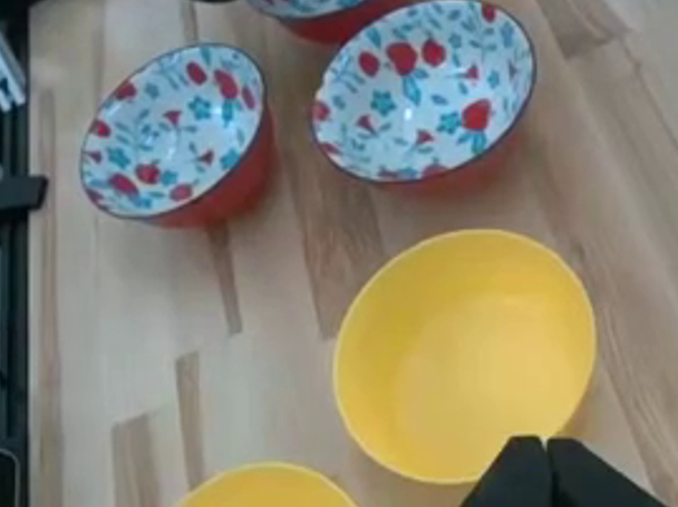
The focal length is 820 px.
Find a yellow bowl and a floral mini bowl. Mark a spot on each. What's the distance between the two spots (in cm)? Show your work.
Yellow bowl: at (465, 359), depth: about 40.2 cm
Floral mini bowl: at (177, 147), depth: about 50.9 cm
Gap in the image plane: about 21.9 cm
Depth gap = 50.9 - 40.2 = 10.7 cm
Straight-line distance = sqrt(gap in the image plane^2 + depth gap^2) = sqrt(21.9^2 + 10.7^2) = 24.4 cm
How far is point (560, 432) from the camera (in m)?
0.355
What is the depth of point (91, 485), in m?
0.440
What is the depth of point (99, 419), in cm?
45.7
